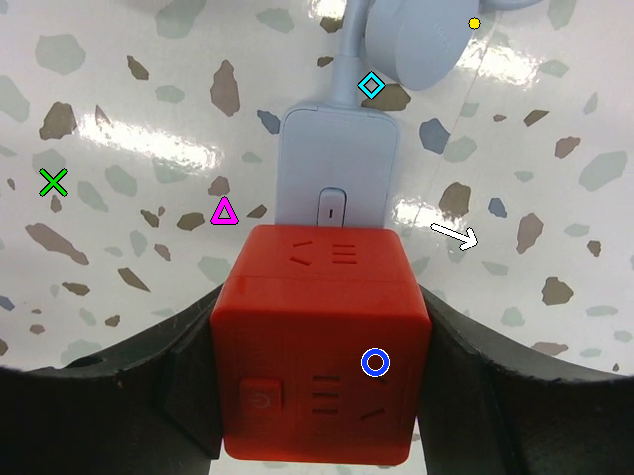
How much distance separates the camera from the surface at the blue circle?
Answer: 10.5cm
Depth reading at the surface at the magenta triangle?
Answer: 18.1cm
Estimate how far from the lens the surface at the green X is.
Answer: 17.6cm
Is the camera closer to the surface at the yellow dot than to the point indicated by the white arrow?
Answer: yes
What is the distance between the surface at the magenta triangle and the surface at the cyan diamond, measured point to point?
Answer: 8.5cm
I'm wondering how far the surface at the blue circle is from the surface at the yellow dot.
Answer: 11.3cm
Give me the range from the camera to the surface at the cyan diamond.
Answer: 15.7cm
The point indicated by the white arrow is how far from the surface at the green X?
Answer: 19.8cm
